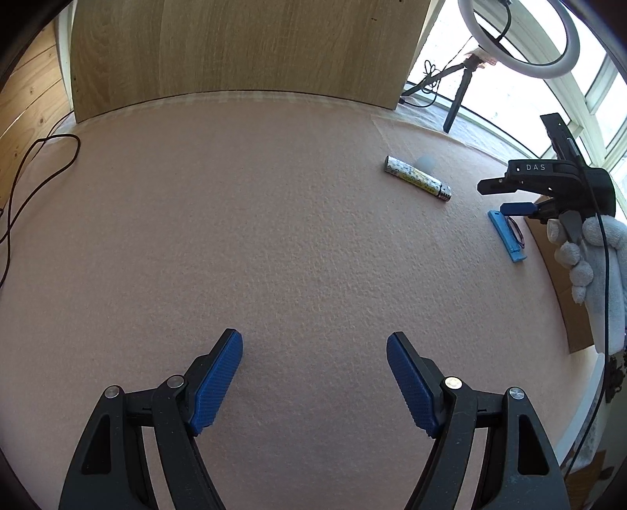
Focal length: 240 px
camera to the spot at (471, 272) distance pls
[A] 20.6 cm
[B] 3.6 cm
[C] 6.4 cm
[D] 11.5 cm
A
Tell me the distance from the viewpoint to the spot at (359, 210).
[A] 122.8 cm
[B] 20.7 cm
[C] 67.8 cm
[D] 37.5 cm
B
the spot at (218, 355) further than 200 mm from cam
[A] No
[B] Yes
A
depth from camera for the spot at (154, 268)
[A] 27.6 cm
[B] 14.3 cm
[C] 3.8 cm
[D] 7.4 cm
B
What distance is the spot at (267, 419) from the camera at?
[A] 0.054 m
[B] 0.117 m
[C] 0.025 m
B
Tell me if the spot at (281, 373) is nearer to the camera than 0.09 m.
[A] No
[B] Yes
A
